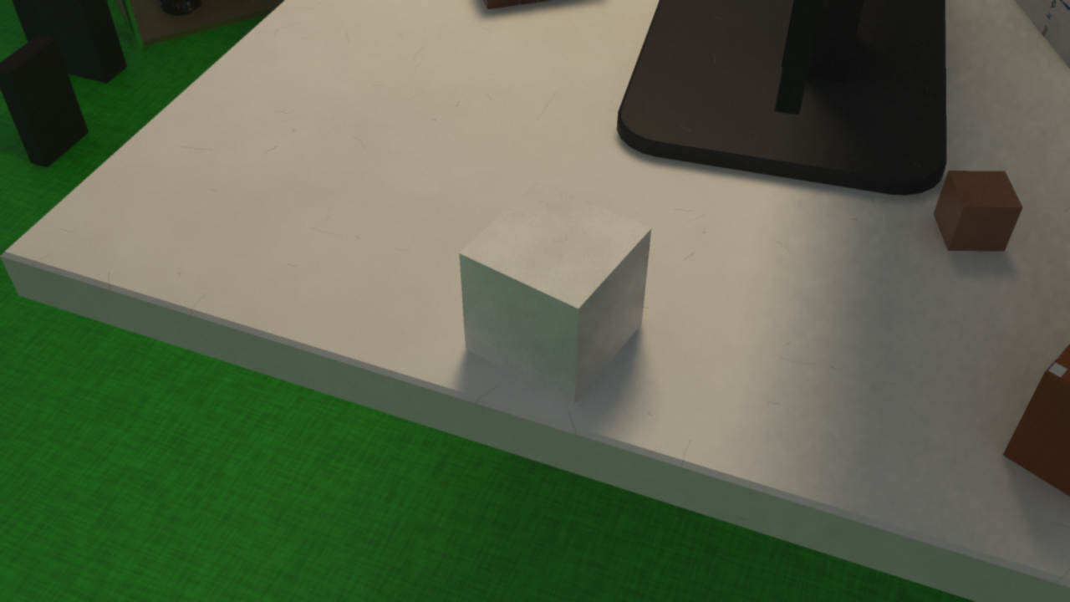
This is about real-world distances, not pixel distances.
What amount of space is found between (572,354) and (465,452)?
3.741 ft

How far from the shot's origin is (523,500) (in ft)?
4.846

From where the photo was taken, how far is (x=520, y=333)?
430 mm

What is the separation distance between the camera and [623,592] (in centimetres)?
137.6

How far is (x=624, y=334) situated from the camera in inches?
17.97

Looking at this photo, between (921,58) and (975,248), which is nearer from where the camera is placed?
(975,248)

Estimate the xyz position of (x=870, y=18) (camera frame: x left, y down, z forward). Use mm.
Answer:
(-200, -168, 637)

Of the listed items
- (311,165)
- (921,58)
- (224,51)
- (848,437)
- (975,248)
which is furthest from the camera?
(224,51)

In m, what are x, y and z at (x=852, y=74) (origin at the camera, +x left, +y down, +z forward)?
(-0.176, -0.126, 0.594)

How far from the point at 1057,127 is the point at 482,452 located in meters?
1.071

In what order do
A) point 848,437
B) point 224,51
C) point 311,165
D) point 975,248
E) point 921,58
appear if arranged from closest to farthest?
point 848,437
point 975,248
point 311,165
point 921,58
point 224,51

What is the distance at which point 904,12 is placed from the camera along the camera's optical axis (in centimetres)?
64.2

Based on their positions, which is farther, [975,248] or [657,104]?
[657,104]

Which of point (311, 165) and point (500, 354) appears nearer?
point (500, 354)

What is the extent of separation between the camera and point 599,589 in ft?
4.526

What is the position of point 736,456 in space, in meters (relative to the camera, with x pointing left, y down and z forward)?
(-0.079, 0.061, 0.419)

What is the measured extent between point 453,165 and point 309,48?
144mm

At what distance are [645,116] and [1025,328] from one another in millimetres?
214

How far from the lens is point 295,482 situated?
149.8 centimetres

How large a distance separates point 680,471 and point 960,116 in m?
0.292

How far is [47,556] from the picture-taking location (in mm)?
1414

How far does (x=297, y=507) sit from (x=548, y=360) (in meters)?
1.121

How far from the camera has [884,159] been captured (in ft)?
1.768
